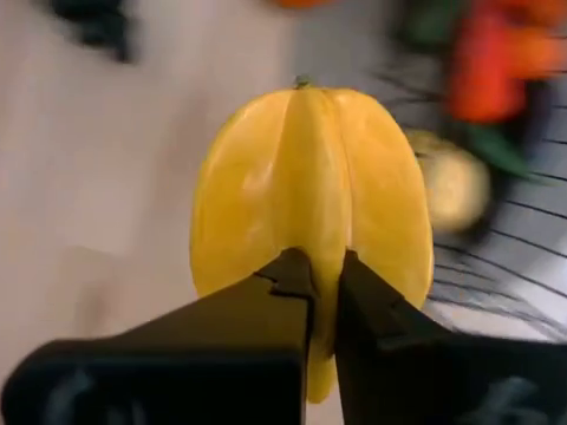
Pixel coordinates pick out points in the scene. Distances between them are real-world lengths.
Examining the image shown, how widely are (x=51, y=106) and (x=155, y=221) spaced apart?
0.306ft

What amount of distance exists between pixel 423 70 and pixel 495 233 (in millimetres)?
168

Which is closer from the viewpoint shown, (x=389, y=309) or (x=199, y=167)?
(x=389, y=309)

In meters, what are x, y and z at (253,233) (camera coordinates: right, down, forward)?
(-0.009, 0.006, 0.108)

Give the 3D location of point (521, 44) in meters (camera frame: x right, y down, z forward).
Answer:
(0.169, -0.119, 0.278)

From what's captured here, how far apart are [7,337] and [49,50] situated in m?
0.183

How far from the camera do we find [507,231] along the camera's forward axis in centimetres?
36.6

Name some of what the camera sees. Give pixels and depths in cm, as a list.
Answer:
- yellow star fruit (311, 218): 9.5 cm

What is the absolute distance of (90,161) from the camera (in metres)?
0.233

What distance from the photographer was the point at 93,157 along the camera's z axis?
0.233 meters

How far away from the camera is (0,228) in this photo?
0.732 ft

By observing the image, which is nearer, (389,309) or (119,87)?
(389,309)

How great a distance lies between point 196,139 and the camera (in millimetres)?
254

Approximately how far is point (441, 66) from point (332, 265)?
26.9cm

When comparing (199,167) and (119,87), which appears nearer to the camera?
(119,87)

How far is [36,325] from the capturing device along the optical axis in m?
0.245

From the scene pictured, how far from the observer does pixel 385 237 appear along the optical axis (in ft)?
0.360

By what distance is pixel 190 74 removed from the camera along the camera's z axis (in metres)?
0.241
